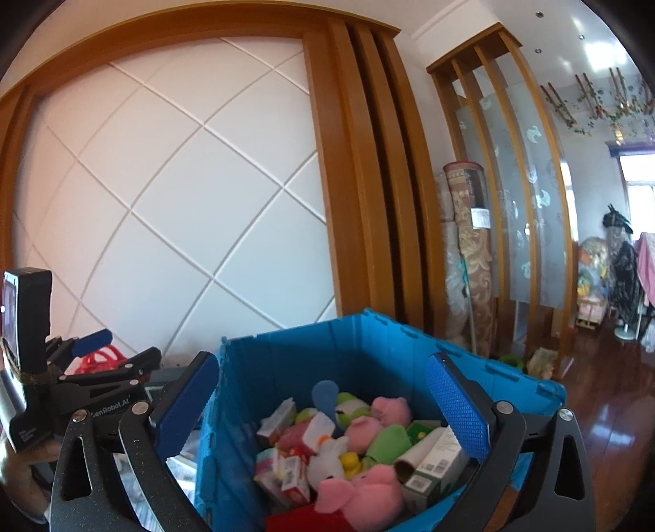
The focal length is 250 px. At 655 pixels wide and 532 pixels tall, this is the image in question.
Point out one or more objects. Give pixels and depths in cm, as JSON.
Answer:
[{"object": "white paper roll", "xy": [418, 454], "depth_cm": 25.4}, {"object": "blue plastic crate", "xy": [286, 360], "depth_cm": 63.0}]

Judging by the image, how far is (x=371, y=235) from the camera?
0.86 meters

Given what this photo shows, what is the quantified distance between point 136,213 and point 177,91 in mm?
537

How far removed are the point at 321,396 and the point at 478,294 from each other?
936 mm

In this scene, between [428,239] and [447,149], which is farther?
[447,149]

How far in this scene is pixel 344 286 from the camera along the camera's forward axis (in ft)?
2.91

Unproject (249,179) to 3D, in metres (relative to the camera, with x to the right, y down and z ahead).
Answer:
(-0.264, -0.368, 0.850)

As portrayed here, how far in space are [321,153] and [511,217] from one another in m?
1.03

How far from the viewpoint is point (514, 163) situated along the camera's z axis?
0.92m

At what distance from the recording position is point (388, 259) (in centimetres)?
89.2

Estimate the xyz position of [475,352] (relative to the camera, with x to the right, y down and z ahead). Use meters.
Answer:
(0.753, 0.360, 1.041)

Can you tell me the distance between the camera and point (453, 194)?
1.03 meters

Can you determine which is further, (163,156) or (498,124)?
(498,124)

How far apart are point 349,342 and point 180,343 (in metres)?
0.61

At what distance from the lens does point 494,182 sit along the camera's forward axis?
3.396 feet

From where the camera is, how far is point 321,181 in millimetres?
866

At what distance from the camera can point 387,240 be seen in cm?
88.4

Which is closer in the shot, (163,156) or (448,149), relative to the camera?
(163,156)
